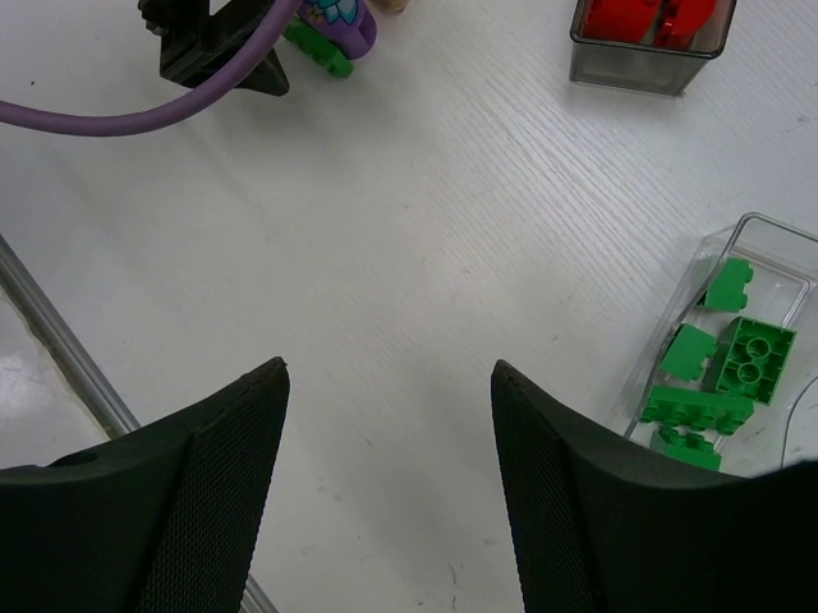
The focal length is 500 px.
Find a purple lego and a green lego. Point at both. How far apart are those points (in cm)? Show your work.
Purple lego: pixel (345, 22), depth: about 33.5 cm
Green lego: pixel (748, 363), depth: about 30.3 cm
Offset in the image plane: about 33.8 cm
Depth offset = 33.5 - 30.3 = 3.2 cm
Distance = sqrt(offset in the image plane^2 + depth offset^2) = sqrt(33.8^2 + 3.2^2) = 34.0 cm
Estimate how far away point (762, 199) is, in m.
0.32
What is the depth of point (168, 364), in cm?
42.2
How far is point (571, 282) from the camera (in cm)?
34.7
